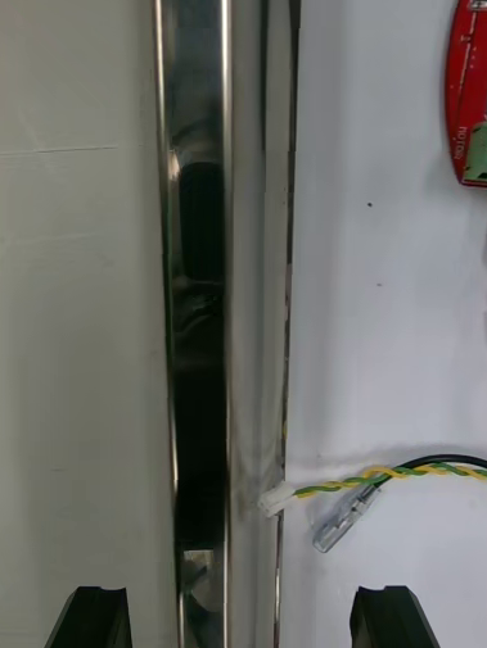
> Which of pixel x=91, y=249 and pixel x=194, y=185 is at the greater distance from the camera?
Pixel x=91, y=249 sits farther back.
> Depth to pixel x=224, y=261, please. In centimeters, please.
It's 8.0 cm away.
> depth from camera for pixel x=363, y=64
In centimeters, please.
10.2 cm, roughly.
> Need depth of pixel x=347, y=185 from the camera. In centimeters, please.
10.8 cm from the camera.
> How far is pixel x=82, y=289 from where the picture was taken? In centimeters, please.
Its depth is about 11.5 cm.
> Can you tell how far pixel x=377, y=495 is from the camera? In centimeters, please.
12.5 cm.
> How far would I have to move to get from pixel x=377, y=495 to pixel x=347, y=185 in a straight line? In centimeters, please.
About 7.5 cm.
